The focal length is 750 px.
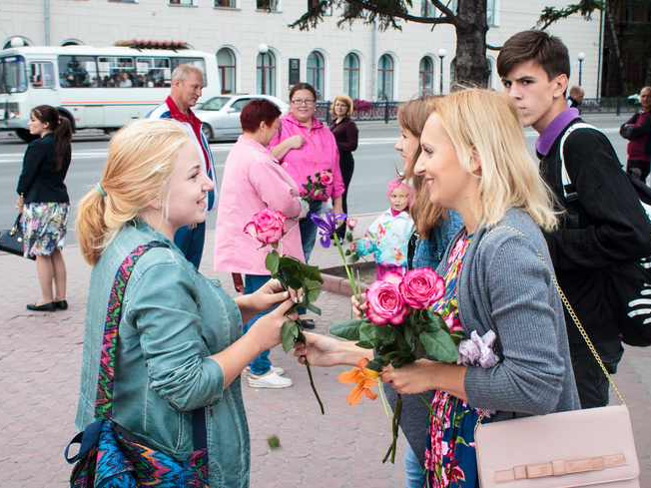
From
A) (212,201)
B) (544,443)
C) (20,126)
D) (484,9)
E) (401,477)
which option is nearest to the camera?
(544,443)

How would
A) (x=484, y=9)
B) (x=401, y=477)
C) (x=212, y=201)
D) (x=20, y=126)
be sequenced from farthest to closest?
(x=20, y=126) > (x=484, y=9) > (x=212, y=201) > (x=401, y=477)

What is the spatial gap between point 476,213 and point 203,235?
4047 millimetres

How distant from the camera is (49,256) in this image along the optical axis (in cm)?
657

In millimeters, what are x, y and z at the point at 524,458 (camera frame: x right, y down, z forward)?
(494, 533, 1882)

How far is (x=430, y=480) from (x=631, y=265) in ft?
3.05

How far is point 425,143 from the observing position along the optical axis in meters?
2.05

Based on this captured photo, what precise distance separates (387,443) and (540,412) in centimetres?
237

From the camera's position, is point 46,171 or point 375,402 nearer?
point 375,402

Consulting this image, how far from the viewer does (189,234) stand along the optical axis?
18.2 ft

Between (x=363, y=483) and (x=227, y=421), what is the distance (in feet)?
5.68

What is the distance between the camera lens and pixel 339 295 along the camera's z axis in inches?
284

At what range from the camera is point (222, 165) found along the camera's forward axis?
1708 centimetres

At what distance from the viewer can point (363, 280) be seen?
765cm

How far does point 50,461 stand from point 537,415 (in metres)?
2.84

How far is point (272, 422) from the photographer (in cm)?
437

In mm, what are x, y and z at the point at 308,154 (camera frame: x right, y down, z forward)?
(-161, -825, 6893)

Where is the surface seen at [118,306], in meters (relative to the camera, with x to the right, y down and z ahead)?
(-0.54, 0.17, 1.96)

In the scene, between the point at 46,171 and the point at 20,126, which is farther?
the point at 20,126

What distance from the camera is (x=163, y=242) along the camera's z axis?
2.07 m

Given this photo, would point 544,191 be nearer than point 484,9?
Yes

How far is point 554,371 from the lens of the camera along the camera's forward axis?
182 centimetres

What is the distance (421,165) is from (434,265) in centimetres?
125
